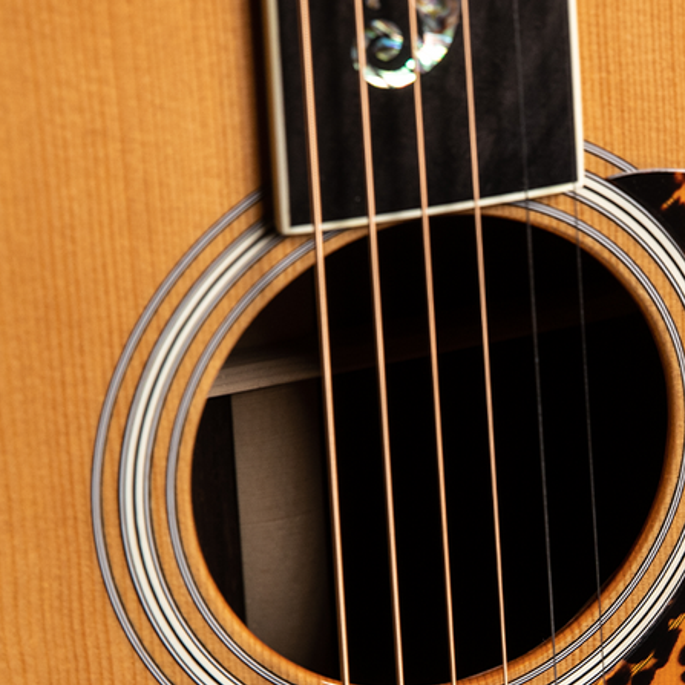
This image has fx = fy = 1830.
**Question:** From the camera's point of view, which is nearer: the soundhole at x=537, y=448 or the guitar string at x=601, y=598?
a: the soundhole
b: the guitar string
**Answer:** b

**Question:** Does the soundhole at x=537, y=448 fit in 0.2 m of space side to side?
a: Yes
b: No
**Answer:** a

**Question:** Compute the norm of the vector from the soundhole at x=537, y=448 to the guitar string at x=601, y=598.
a: 0.123 m
b: 0.064 m
c: 0.237 m
**Answer:** b

